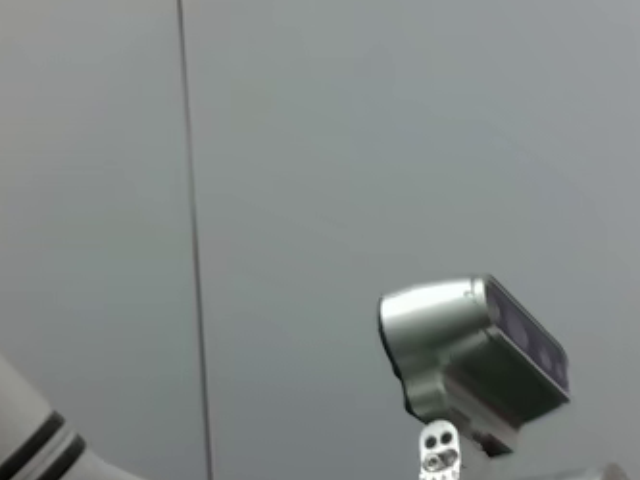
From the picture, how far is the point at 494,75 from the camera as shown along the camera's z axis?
879mm

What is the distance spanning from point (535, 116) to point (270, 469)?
333 millimetres

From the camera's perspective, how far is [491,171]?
2.848ft

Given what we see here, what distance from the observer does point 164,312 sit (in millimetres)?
794

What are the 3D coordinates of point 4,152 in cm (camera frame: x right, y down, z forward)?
(-20.6, -5.7, 78.0)

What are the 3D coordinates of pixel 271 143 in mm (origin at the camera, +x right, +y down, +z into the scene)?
(-34, -69, 829)

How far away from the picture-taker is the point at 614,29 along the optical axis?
0.911m

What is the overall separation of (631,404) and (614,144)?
20.1cm

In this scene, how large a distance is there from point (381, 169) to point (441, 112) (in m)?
0.065

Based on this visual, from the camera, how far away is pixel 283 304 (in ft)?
2.677

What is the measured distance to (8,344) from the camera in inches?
30.18

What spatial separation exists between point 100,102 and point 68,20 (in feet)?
0.191

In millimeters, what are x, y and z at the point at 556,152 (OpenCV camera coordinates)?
(180, -67, 885)

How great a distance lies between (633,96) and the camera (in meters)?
0.909

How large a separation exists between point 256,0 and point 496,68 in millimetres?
187

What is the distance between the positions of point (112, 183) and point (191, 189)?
53 mm

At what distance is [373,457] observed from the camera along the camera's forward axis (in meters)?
0.808

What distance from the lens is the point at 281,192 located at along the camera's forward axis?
82.6cm
